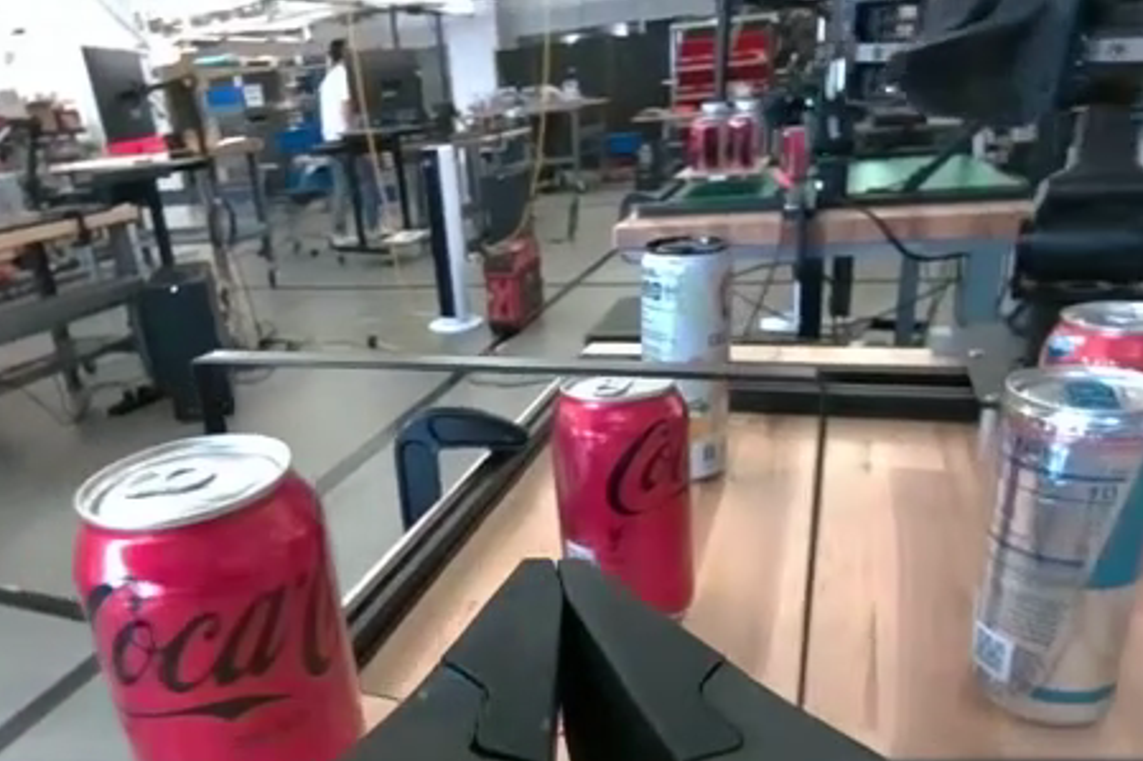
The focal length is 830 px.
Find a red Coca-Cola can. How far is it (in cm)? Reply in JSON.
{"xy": [204, 551], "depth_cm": 19.3}
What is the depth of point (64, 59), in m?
4.17
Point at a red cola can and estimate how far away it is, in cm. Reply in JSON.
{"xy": [1126, 334], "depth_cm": 38.9}
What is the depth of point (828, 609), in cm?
41.3
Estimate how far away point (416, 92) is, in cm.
482.9
